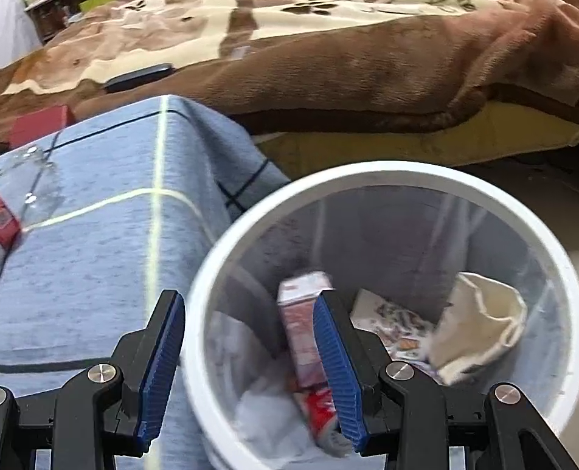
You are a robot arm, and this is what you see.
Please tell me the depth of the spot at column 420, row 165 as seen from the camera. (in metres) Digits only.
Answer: 0.268
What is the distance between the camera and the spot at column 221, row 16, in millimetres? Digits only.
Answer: 820
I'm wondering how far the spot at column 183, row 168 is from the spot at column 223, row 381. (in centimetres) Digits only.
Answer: 21.1
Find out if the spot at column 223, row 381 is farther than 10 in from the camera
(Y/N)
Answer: N.
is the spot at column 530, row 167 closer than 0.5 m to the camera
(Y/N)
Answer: N.
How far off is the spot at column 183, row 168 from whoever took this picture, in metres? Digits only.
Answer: 0.341
